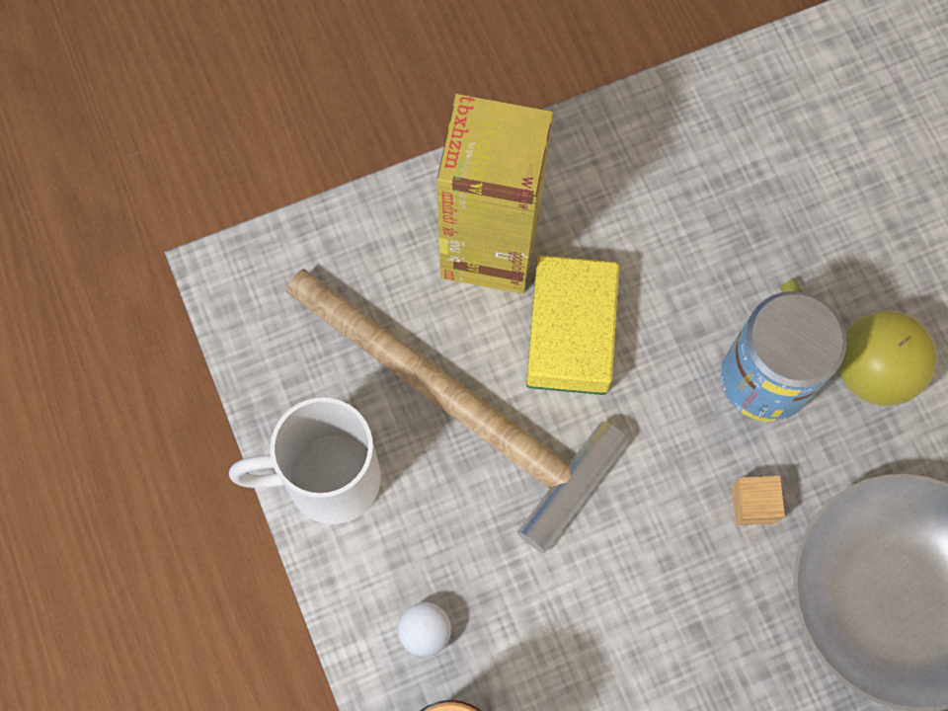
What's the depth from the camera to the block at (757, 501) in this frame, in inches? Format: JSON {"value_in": 41.6}
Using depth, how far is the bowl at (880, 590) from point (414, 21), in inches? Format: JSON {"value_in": 49.5}
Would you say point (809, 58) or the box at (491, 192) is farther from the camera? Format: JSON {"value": "point (809, 58)"}
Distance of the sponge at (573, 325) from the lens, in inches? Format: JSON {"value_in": 42.9}
